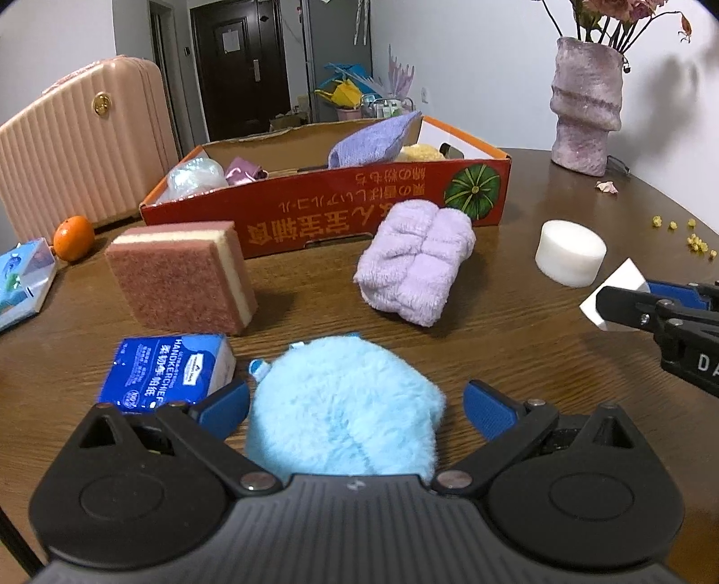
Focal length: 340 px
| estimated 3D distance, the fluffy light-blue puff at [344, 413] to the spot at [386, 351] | 3.6 centimeters |
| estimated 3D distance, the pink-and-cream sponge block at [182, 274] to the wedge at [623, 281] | 25.0 centimeters |
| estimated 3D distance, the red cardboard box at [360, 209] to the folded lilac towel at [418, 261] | 9.9 centimeters |
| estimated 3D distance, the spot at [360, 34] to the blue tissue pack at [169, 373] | 302.1 centimeters |
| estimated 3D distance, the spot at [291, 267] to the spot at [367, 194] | 8.5 centimeters |
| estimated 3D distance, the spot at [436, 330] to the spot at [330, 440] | 10.9 centimeters |
